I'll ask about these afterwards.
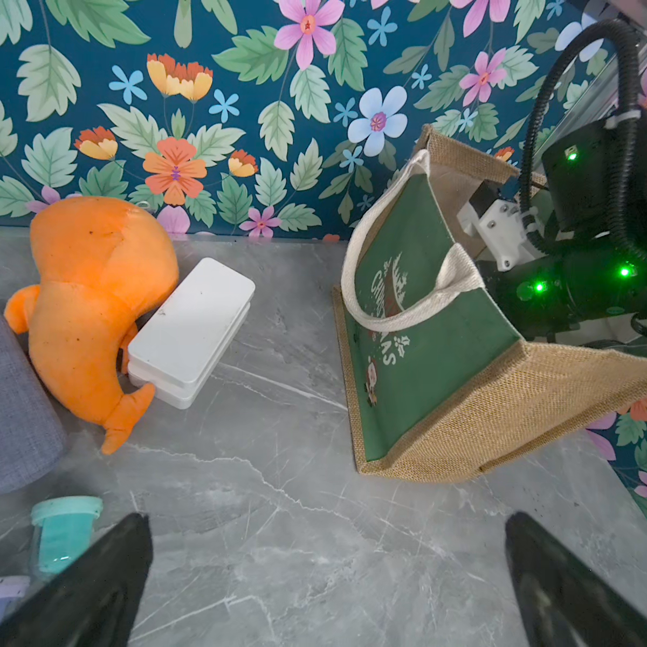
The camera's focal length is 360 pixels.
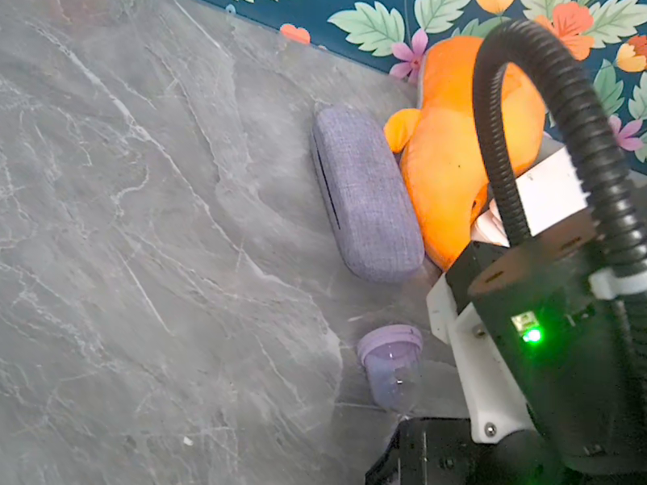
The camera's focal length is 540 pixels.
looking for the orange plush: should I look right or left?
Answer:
right
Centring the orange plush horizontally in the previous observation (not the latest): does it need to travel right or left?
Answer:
right
